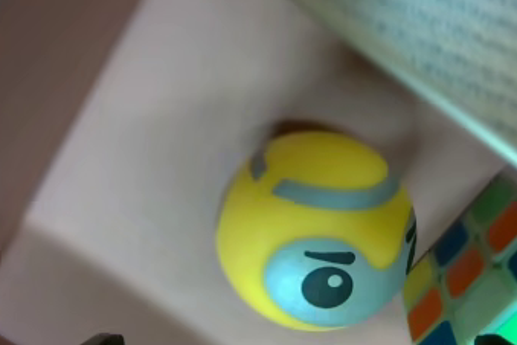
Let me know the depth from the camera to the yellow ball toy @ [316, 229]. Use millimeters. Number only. 124
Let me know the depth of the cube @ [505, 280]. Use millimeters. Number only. 133
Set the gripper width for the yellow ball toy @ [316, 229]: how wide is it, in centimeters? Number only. 5.4
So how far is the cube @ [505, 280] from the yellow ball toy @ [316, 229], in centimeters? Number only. 5.5
